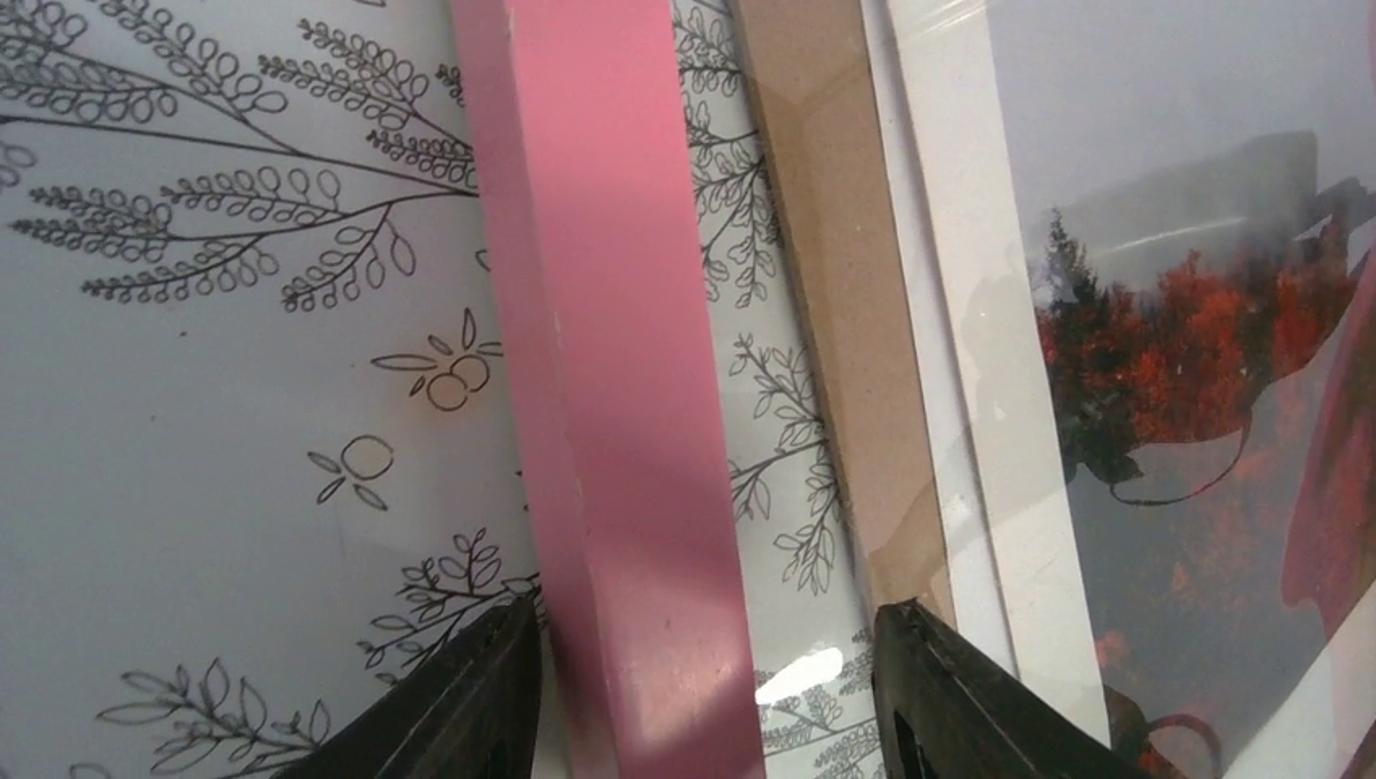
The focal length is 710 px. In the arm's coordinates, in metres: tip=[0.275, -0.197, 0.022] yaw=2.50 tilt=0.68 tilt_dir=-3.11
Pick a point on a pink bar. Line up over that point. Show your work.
Pink bar: pixel (570, 68)
Spot straight below the gripper: (704, 641)
Gap right in the picture ≈ -0.019 m
Gap up in the picture ≈ 0.072 m
Picture right, in the arm's axes = (cos(yaw), sin(yaw)) = (cos(2.50), sin(2.50)) = (-0.801, 0.598)
Picture up, in the arm's axes = (-sin(yaw), cos(yaw)) = (-0.598, -0.801)
Move = gap right × picture right + gap up × picture up = -0.019 × (-0.801, 0.598) + 0.072 × (-0.598, -0.801) = (-0.028, -0.069) m
New position = tip + move = (0.275, -0.197) + (-0.028, -0.069) = (0.247, -0.266) m
Length of the move = √((-0.028)² + (-0.069)²) = 0.074 m
Lined up already (within 0.02 m)? 0.074 ≥ 0.02, so no
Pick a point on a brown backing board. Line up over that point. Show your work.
Brown backing board: pixel (800, 33)
Spot straight below the gripper: (704, 641)
Gap right in the picture ≈ 0.027 m
Gap up in the picture ≈ 0.091 m
Picture right, in the arm's axes = (cos(yaw), sin(yaw)) = (cos(2.50), sin(2.50)) = (-0.801, 0.598)
Picture up, in the arm's axes = (-sin(yaw), cos(yaw)) = (-0.598, -0.801)
Move = gap right × picture right + gap up × picture up = 0.027 × (-0.801, 0.598) + 0.091 × (-0.598, -0.801) = (-0.076, -0.057) m
New position = tip + move = (0.275, -0.197) + (-0.076, -0.057) = (0.199, -0.254) m
Length of the move = √((-0.076)² + (-0.057)²) = 0.095 m
Lined up already (within 0.02 m)? 0.095 ≥ 0.02, so no
